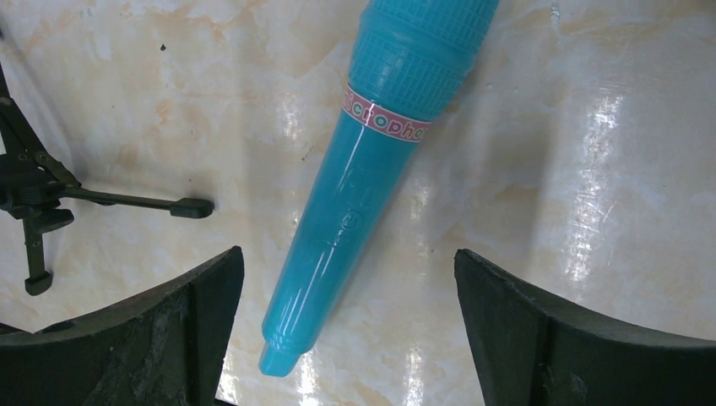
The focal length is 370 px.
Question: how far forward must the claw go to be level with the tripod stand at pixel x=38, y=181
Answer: 7.8 centimetres

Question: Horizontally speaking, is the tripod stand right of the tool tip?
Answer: no

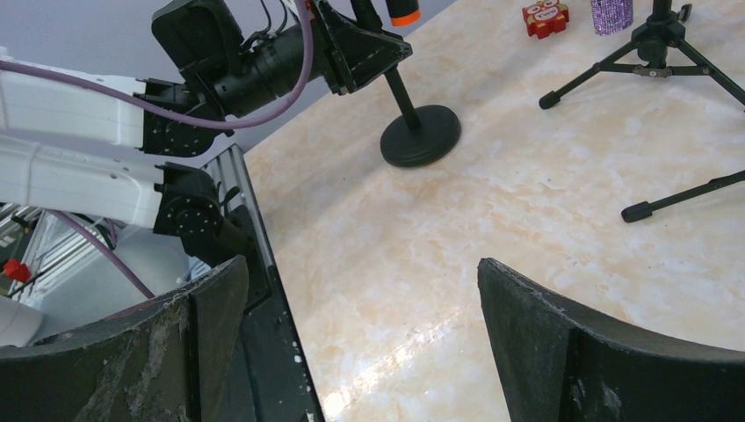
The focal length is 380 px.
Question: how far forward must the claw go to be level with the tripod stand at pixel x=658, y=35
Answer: 27.8 centimetres

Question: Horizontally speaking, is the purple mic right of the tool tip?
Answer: yes

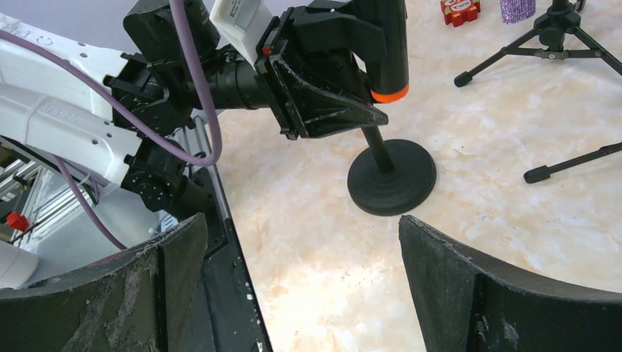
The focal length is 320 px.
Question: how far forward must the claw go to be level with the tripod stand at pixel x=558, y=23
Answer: 27.3 centimetres

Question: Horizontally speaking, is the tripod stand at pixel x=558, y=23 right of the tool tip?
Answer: yes

